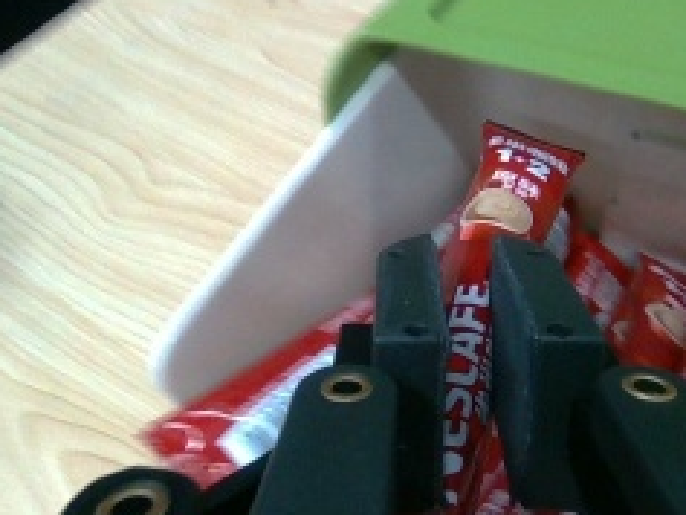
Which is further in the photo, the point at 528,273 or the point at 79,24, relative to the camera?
the point at 79,24

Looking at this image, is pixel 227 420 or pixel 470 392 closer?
pixel 470 392

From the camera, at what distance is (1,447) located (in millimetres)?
260

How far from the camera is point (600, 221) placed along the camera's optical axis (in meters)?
0.208

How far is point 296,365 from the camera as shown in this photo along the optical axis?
142 mm

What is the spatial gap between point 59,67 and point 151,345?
245mm

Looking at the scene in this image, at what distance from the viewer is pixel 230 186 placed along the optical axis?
323mm

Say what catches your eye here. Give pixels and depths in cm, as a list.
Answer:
- white drawer wall [290,256]: 15.1 cm

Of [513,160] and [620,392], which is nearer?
[620,392]

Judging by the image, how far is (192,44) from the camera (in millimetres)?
411

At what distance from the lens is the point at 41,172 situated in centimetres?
36.4

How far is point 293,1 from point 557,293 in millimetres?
380

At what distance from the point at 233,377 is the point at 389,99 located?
0.258 ft

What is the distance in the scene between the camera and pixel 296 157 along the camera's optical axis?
1.063 ft

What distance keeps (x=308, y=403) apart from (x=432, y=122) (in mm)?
129

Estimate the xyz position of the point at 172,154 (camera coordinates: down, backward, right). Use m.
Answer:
(-0.055, -0.349, -0.091)

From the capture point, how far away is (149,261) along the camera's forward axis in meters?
0.304

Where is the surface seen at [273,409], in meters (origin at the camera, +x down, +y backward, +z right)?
(0.031, -0.131, -0.014)
